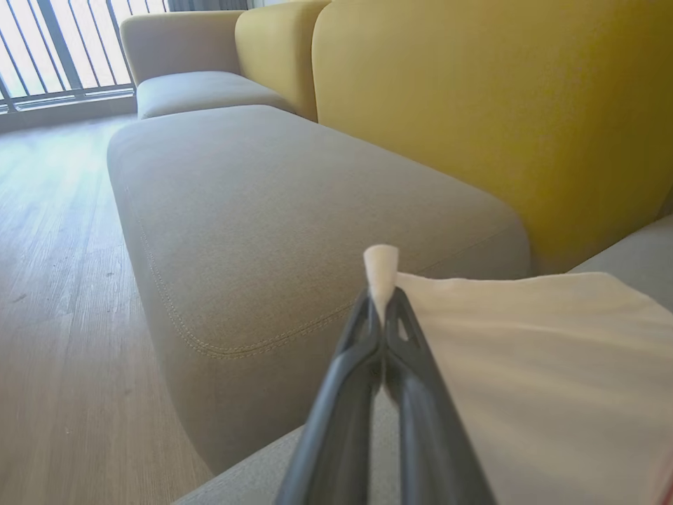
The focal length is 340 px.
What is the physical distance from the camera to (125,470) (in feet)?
1.995

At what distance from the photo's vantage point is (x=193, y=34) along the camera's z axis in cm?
219.2

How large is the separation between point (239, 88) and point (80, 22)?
220.4 cm

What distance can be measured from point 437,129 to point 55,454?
97.4cm

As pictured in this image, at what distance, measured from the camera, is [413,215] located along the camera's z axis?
503 millimetres

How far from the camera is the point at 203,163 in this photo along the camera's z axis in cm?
73.2

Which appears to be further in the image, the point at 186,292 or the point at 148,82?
the point at 148,82

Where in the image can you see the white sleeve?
[562, 365]

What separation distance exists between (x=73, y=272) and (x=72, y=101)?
2.570 metres

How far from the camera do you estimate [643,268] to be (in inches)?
13.38

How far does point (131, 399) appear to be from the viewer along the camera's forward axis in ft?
2.393

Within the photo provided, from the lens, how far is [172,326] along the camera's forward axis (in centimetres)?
38.5

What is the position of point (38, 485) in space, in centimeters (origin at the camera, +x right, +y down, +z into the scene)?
(-50.1, 39.1, 58.8)

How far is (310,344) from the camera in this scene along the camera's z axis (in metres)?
0.365

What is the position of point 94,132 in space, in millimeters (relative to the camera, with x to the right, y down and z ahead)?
(-1662, -832, 2563)

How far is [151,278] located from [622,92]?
67.9cm

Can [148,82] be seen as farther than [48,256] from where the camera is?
Yes

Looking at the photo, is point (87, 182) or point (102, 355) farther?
point (87, 182)
